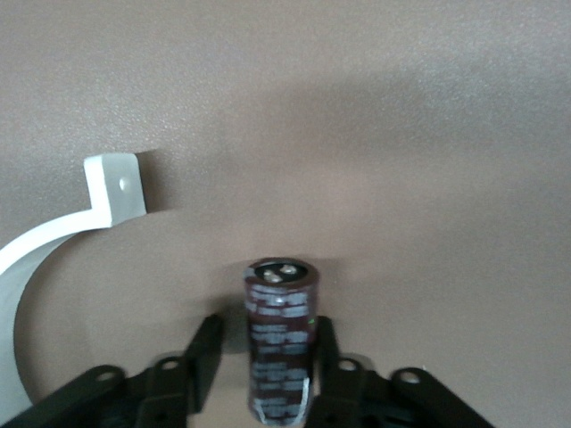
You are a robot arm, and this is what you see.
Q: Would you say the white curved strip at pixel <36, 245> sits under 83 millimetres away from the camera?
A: no
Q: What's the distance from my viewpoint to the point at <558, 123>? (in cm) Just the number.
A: 13.2
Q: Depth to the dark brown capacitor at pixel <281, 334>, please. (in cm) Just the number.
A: 12.7
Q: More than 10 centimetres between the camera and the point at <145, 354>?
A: yes
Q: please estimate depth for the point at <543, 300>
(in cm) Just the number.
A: 15.1
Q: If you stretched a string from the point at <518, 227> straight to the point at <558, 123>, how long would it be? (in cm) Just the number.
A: 4.3
